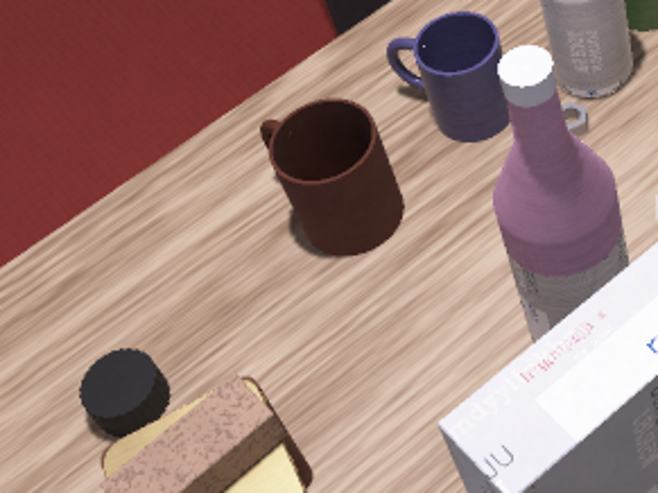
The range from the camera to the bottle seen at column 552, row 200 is 77 cm.
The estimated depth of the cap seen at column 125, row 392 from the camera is 100 cm.
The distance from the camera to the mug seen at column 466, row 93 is 104 cm.
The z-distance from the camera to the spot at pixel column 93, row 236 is 114 cm.
